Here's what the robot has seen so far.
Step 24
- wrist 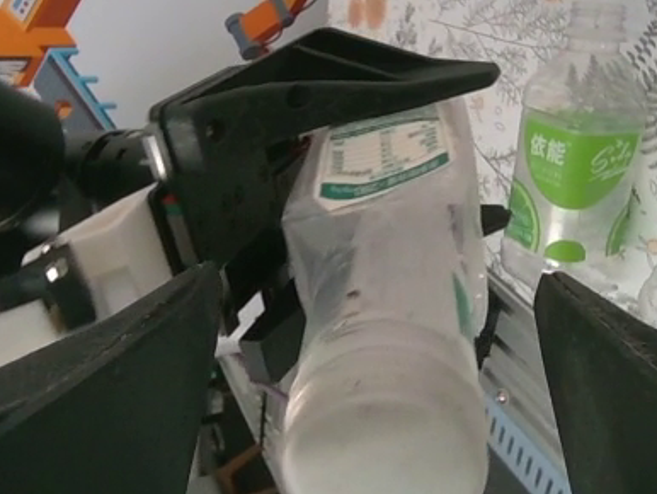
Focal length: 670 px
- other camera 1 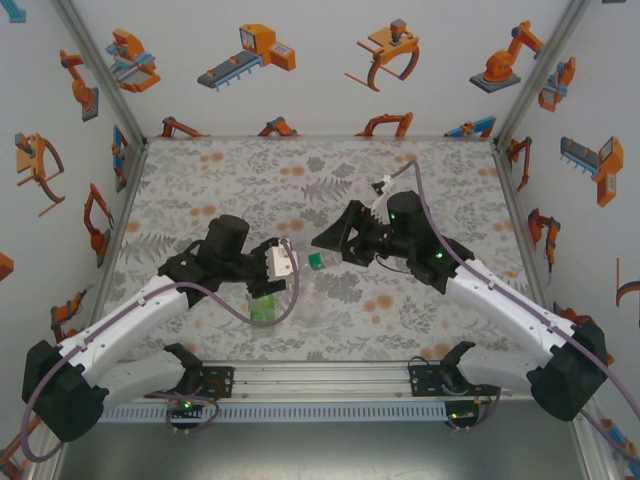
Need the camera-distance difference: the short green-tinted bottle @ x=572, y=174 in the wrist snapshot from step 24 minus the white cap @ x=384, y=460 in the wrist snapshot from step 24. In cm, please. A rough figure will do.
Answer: 21
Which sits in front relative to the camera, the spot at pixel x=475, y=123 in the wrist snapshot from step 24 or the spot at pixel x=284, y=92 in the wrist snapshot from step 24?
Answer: spot at pixel x=284, y=92 in the wrist snapshot from step 24
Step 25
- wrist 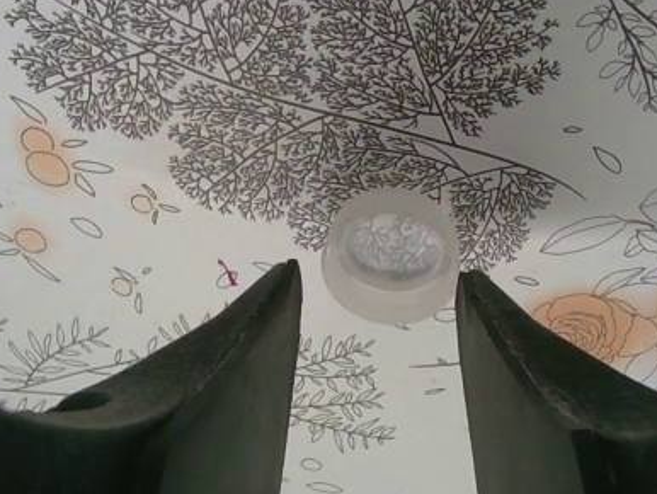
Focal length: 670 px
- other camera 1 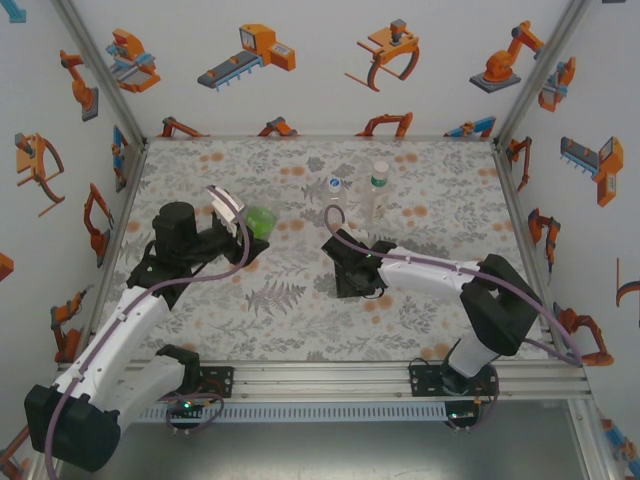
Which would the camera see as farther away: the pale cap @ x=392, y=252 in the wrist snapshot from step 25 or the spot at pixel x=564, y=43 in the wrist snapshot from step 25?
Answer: pale cap @ x=392, y=252 in the wrist snapshot from step 25
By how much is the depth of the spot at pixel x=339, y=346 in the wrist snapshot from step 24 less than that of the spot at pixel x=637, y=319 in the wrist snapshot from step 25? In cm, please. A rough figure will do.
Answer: 3
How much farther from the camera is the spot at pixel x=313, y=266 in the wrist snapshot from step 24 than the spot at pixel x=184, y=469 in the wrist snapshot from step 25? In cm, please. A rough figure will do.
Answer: 12
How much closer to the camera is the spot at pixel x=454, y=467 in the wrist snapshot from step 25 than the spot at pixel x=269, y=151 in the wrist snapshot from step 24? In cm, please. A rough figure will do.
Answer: 4
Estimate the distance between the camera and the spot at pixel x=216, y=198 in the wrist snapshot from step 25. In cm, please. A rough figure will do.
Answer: 17
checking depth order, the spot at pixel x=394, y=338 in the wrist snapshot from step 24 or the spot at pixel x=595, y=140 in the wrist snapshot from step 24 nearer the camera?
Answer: spot at pixel x=394, y=338 in the wrist snapshot from step 24
